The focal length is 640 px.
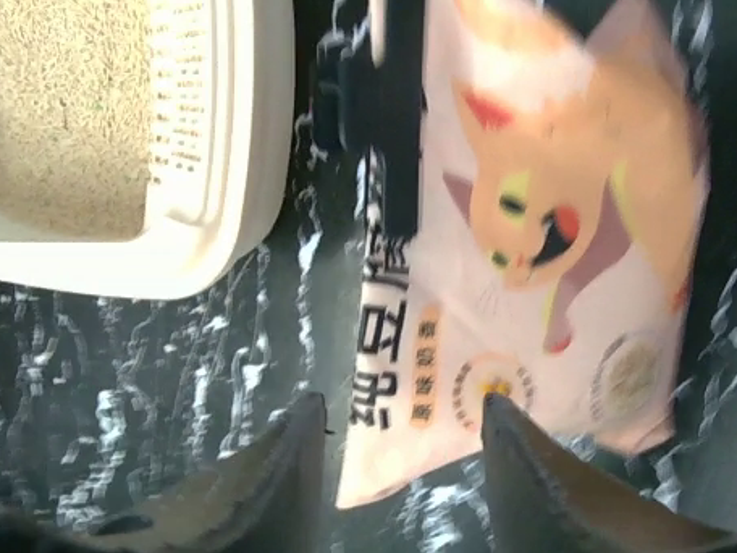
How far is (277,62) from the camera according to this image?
387mm

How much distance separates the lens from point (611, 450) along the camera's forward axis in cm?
37.8

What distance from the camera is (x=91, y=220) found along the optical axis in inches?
20.66

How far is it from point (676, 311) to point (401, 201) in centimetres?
15.9

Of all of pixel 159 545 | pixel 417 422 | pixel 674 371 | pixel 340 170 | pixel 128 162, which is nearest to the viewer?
pixel 159 545

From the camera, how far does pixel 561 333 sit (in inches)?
11.38

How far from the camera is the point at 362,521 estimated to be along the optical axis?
1.519 feet

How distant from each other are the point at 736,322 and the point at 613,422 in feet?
0.324

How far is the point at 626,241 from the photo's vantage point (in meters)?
0.292

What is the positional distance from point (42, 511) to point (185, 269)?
0.387m

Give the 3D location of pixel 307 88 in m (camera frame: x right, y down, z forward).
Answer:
(-0.040, -0.127, 0.443)

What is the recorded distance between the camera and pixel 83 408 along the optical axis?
22.56 inches

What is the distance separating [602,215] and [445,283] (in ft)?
0.273

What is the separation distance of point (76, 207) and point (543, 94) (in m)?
0.402

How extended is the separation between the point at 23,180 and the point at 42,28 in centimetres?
12.3

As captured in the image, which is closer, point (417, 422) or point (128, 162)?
point (417, 422)

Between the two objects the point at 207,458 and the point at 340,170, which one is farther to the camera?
the point at 207,458

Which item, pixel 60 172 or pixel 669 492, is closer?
pixel 669 492

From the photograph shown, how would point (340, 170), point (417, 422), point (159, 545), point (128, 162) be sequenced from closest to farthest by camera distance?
1. point (159, 545)
2. point (417, 422)
3. point (340, 170)
4. point (128, 162)

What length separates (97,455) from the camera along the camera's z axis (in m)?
0.574

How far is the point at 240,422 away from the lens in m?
0.500

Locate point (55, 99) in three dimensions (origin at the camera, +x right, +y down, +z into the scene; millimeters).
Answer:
(-237, -134, 509)

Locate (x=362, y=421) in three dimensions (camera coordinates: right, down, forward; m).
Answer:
(-0.002, 0.063, 0.271)
